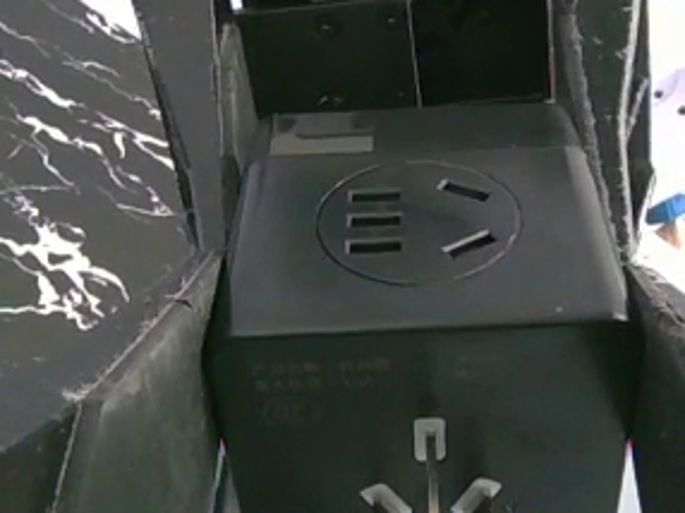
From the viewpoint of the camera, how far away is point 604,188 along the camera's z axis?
0.531ft

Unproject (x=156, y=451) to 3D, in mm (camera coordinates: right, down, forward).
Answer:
(-20, 21, 109)

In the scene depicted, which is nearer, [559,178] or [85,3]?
[559,178]

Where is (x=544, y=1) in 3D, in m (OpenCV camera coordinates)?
(0.043, -0.054, 0.190)

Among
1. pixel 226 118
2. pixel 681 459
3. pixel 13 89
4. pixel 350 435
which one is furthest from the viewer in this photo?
pixel 13 89

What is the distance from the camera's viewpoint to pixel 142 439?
10.3 cm

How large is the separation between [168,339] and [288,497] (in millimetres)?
43

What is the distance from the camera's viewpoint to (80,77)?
2.211 feet

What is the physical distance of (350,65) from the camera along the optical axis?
0.194 metres

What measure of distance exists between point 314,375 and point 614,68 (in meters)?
0.084

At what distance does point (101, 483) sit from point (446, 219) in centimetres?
6.9

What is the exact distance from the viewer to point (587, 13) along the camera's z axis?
169 millimetres

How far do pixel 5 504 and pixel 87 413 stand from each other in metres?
0.017

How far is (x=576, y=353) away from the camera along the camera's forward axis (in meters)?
0.127

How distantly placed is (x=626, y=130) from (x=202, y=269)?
0.086 metres

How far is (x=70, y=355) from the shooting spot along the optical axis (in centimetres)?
10.6

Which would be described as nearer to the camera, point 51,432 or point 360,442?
point 51,432

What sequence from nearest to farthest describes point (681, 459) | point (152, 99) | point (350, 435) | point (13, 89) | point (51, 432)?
point (51, 432)
point (681, 459)
point (350, 435)
point (13, 89)
point (152, 99)

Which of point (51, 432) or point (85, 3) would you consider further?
point (85, 3)

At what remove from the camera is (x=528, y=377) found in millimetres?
130

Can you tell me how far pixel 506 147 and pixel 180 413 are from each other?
0.233 feet

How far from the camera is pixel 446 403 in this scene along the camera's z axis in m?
0.133

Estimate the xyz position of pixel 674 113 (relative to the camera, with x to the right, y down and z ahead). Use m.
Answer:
(0.182, -0.078, 0.492)
